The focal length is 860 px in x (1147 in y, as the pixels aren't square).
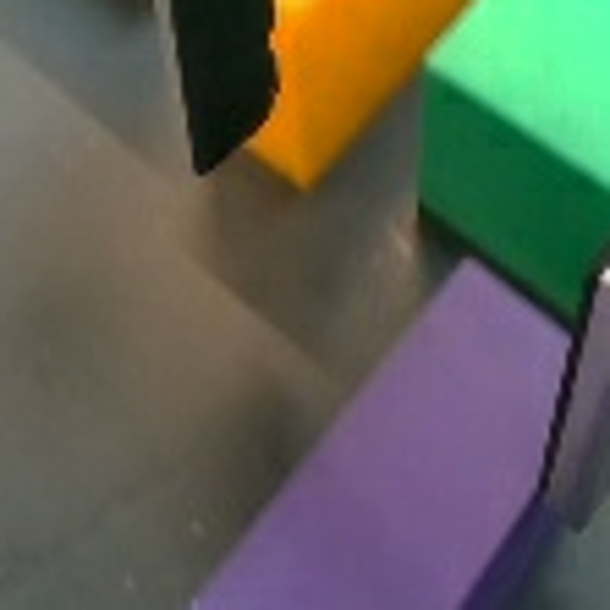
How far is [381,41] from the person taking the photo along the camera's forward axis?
0.208 meters

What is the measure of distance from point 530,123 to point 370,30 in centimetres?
4.8

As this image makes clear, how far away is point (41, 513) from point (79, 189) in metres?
0.068

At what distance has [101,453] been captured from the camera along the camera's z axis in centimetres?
17.5

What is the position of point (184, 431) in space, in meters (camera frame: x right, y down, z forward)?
(-0.025, 0.020, 0.176)

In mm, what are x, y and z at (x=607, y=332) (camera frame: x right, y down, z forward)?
(41, 3, 116)

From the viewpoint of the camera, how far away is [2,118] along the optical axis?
22.7 cm

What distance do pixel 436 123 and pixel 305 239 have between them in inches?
1.41

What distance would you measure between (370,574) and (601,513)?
0.059 metres

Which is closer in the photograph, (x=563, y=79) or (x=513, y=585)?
(x=513, y=585)

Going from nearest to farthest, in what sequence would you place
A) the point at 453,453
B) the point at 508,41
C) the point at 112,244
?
1. the point at 453,453
2. the point at 508,41
3. the point at 112,244

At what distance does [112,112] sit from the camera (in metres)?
0.226

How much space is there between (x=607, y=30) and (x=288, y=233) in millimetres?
76

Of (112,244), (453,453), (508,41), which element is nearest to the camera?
(453,453)

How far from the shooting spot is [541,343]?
0.473 ft

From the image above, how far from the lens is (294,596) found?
12.5 centimetres

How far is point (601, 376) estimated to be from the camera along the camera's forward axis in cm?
12.1

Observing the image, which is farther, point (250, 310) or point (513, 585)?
point (250, 310)

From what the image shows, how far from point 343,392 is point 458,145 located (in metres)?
0.047

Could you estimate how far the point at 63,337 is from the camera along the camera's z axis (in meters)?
0.191

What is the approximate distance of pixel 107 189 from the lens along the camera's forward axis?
0.212 metres

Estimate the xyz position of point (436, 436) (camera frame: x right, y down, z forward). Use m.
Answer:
(0.021, 0.016, 0.137)

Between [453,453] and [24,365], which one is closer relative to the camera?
[453,453]
